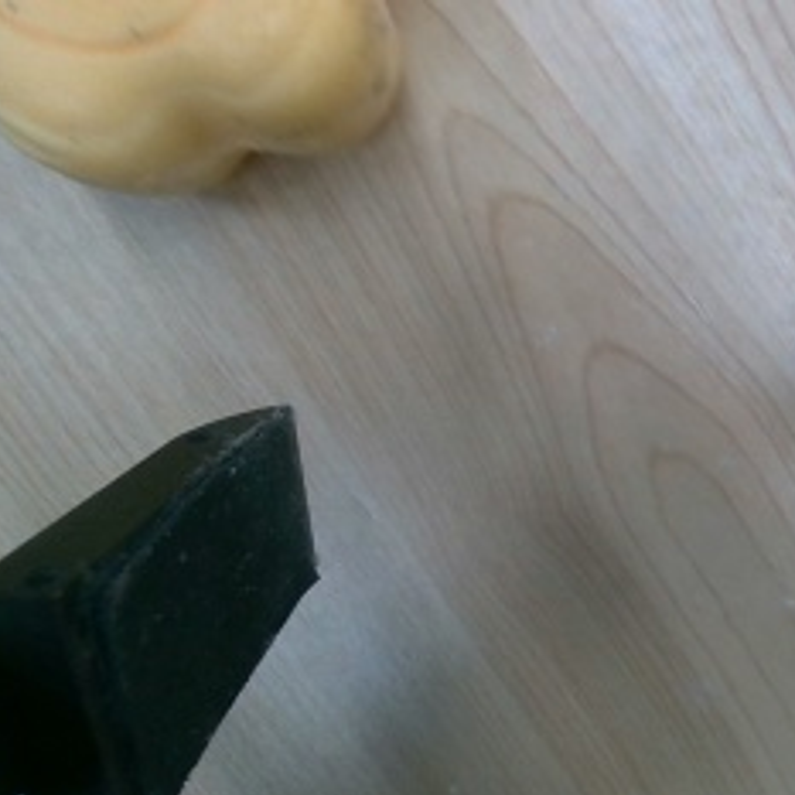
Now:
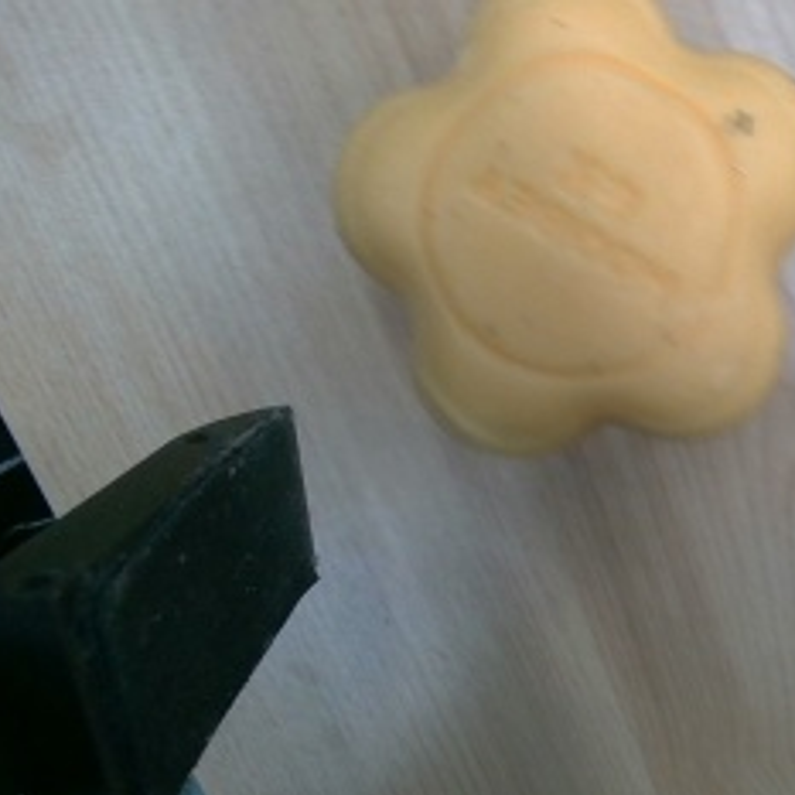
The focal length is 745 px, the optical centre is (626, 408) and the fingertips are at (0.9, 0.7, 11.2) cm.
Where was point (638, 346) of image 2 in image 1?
[175, 1]
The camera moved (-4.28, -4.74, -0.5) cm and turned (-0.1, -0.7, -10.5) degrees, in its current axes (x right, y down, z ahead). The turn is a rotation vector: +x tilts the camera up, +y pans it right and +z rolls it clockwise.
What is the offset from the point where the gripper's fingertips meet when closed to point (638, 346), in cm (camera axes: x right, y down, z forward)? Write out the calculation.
Same point in image 1: (175, 1)
Lens distortion: small
Without the rotation = (175, 1) rotated by (0.1, 0.7, 10.5) degrees = (268, -72)
Disparity in y = -72 − 346 = -418 px
Pixels from centre = -72 − 408 = -480 px
Depth = (focal length × move down − pixels from centre × move ahead) / disparity = (745 × (-4.74) − (-480) × (-0.5)) / (-418) = (-3531.3 − 240) / (-418) = -3771.3 / (-418) = 9.0 cm
Right of the camera = (x − centre x) × depth / focal length = (638 − 626) × 9.0 / 745 = 0.1 cm
Down from the camera = (y − centre y) × depth / focal length = (346 − 408) × 9.0 / 745 = -0.7 cm
From the fingertips = (right, down, depth) − fingertips = (0.1, -0.7, 9.0) − (0.9, 0.7, 11.2) = (-0.8, -1.4, -2.2) cm
If I closed now, would that point be between the fingertips? no
